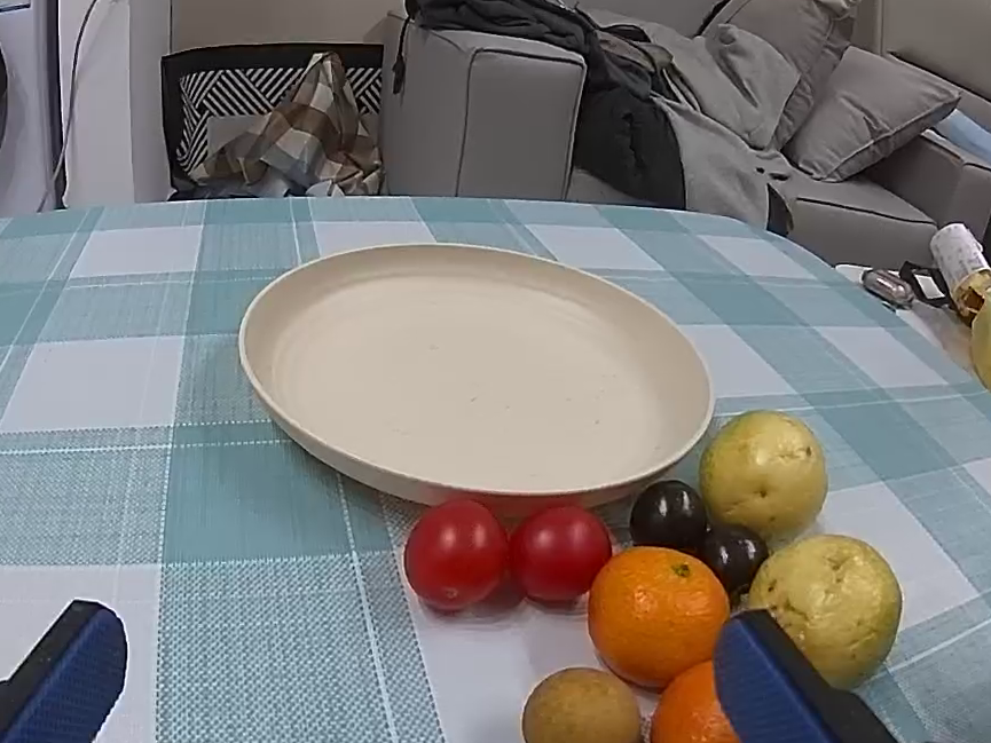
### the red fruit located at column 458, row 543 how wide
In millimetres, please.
30 mm.

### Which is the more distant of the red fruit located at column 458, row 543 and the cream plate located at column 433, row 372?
The cream plate.

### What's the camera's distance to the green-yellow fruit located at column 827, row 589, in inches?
6.3 in.

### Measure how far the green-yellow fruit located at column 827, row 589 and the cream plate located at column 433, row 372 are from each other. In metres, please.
0.188 m.

